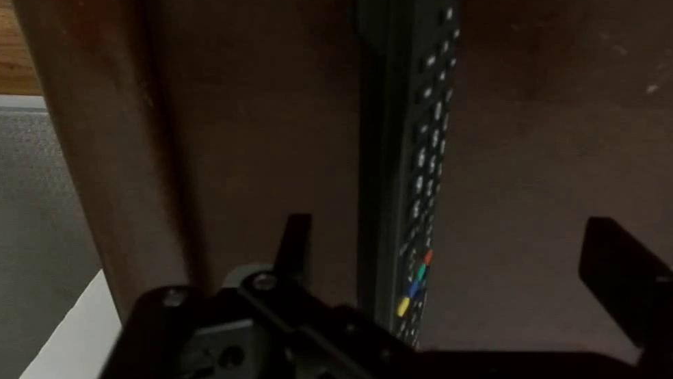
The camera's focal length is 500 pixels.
### which one is more distant the surface at 600,58 or the surface at 157,63
surface at 157,63

### Distance between the surface at 567,35 and the surface at 157,63 please
In mm, please.
159

### Which one's further back, the surface at 567,35 or the surface at 120,261?
surface at 120,261

### Identify the one closer to the camera: the surface at 624,156 or the surface at 321,234.
surface at 624,156

### Estimate the distance from the camera to the surface at 513,14. In mm, please.
174

